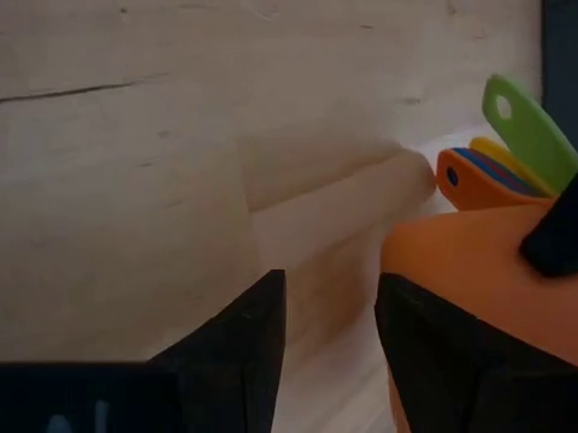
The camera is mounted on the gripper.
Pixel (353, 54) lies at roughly 16 cm from the camera.
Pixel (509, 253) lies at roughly 9 cm from the camera.
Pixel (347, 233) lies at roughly 16 cm from the camera.
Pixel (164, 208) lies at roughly 10 cm from the camera.
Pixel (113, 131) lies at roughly 9 cm from the camera.
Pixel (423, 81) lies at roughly 21 cm from the camera.
